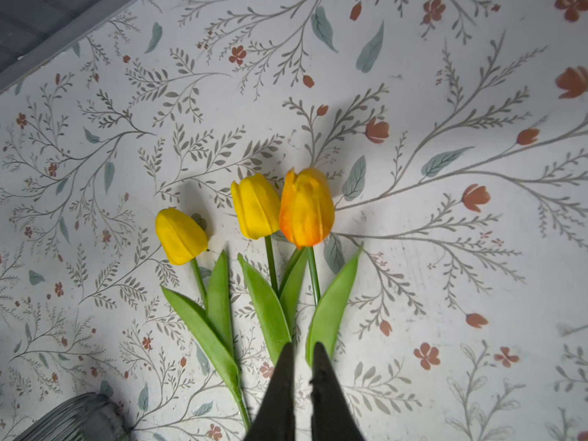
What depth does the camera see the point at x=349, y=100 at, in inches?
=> 6.6
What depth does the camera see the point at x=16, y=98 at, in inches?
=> 11.8
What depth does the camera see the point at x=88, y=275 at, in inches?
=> 11.1
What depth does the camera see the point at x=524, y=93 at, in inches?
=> 5.2
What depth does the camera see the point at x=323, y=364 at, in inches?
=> 3.1
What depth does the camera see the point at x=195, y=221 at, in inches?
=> 8.9
